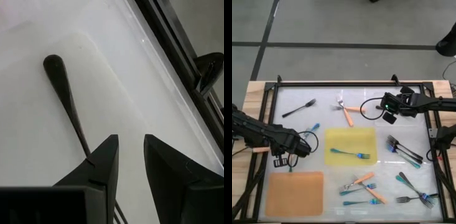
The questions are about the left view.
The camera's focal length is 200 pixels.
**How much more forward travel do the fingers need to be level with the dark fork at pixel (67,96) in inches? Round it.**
Roughly 4 inches.

